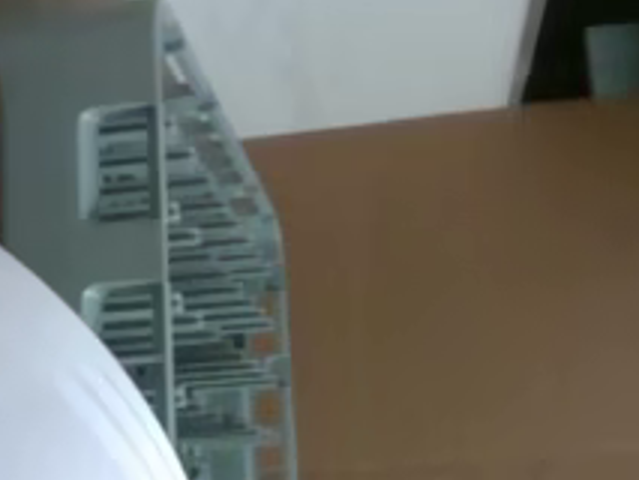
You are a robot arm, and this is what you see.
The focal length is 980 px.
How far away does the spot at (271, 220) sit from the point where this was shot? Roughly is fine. 0.99 metres.
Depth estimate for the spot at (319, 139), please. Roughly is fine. 1.21 metres.
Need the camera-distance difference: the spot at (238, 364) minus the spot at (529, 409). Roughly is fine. -0.21 metres.
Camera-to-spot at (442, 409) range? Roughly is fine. 1.13 metres.
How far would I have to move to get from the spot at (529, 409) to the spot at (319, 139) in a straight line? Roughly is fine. 0.40 metres.
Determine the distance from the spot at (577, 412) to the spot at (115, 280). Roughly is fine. 0.77 metres.
